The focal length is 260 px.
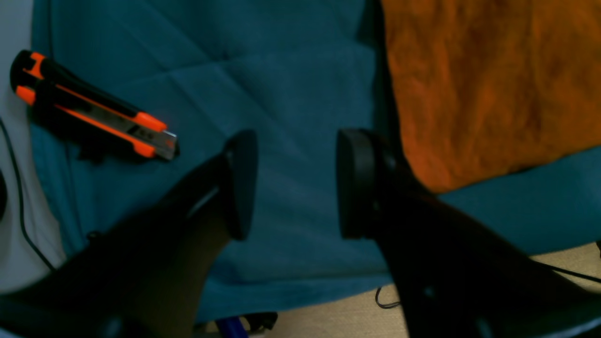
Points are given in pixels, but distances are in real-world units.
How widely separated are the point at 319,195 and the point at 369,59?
0.343 ft

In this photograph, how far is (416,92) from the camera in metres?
0.176

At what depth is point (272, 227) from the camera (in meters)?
0.200

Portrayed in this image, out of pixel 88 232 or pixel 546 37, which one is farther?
pixel 88 232

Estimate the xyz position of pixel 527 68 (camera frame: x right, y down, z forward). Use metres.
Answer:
(0.148, -0.069, 0.167)

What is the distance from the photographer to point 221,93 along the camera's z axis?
0.195 m

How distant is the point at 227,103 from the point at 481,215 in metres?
0.203

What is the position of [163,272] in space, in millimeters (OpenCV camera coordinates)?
(-34, 24, 61)

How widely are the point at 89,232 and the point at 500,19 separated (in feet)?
1.144

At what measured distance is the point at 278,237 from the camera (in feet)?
0.659

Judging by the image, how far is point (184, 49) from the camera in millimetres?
197

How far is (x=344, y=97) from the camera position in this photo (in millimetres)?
185

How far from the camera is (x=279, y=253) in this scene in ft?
0.664

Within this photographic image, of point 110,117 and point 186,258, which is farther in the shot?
point 110,117

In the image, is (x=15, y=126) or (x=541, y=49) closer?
(x=541, y=49)

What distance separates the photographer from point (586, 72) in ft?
0.537

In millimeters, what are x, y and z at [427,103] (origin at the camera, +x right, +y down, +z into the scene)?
(84, -47, 176)

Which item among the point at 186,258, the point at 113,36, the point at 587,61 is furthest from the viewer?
the point at 113,36

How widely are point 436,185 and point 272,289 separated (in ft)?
0.488

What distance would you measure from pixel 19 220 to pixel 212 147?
0.209m

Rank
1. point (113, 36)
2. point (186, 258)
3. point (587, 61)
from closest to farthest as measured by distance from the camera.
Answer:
1. point (186, 258)
2. point (587, 61)
3. point (113, 36)

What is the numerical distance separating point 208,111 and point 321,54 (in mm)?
96

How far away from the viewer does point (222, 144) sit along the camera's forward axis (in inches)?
7.79
